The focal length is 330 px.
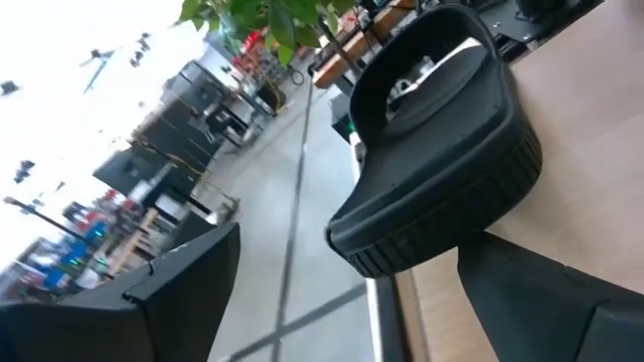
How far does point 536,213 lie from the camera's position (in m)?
0.32

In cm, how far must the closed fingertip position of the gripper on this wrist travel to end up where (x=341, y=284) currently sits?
182.8

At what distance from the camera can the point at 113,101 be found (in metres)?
4.12

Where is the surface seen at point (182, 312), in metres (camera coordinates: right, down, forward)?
(-0.031, 0.028, 0.071)

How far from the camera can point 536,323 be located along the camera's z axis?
0.07 m

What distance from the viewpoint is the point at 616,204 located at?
0.27 m

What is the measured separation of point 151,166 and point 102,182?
585mm

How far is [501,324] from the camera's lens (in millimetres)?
83

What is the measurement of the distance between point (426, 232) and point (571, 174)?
320 mm

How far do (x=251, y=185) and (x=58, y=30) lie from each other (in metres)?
2.69

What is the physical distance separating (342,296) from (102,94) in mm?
4023

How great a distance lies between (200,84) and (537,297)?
5309mm

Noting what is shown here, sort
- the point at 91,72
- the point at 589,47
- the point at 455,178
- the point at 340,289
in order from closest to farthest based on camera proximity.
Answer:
the point at 455,178, the point at 589,47, the point at 340,289, the point at 91,72

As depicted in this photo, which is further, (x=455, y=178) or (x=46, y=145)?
(x=46, y=145)

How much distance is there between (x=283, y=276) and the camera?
237.4 centimetres

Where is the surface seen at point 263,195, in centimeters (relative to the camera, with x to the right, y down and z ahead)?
(-71.1, 13.7, 381.6)

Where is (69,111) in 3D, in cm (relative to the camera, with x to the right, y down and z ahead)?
(-302.9, -86.8, 384.4)

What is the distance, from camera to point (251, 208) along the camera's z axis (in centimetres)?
382.2

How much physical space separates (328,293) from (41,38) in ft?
13.32

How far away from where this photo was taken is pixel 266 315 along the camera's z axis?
7.248 feet

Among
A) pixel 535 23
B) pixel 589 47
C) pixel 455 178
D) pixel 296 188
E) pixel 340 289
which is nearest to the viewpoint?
pixel 455 178

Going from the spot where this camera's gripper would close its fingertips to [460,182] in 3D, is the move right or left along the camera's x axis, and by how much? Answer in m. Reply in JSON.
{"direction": "right", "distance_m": 0.024}

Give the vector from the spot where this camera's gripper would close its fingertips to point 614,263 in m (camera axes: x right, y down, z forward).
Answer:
(0.214, 0.043, 0.139)

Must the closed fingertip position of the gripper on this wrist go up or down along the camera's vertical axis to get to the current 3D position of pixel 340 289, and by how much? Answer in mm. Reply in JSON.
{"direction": "down", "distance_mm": 571}

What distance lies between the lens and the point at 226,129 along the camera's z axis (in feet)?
16.79

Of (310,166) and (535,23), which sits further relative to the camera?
(310,166)

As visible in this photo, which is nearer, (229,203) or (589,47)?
(589,47)
